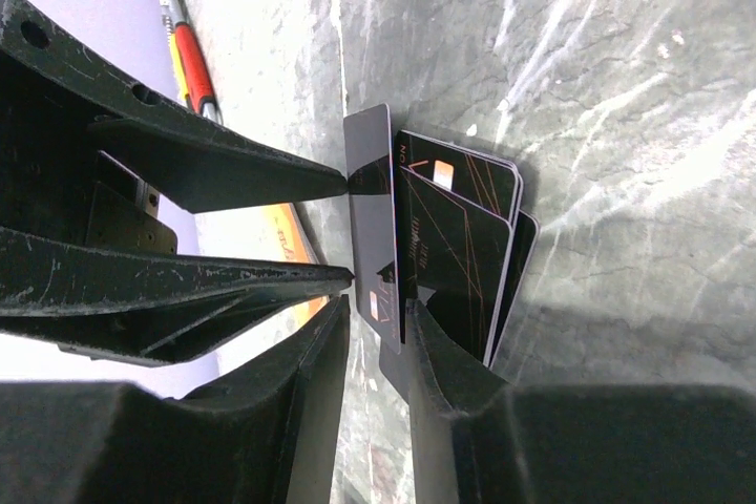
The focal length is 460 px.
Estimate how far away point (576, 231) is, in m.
0.102
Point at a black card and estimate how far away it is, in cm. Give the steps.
Pixel: (368, 125)
Edges: (366, 110), (382, 341)
Size in the image = √((382 - 366)² + (341 - 110)²) = 232 px
Actual size ≈ 8.8 cm
Depth = focal length × actual size / size in the image = 460 × 8.8 / 232 = 17.4 cm
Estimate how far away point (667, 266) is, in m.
0.086
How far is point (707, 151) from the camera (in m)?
0.077
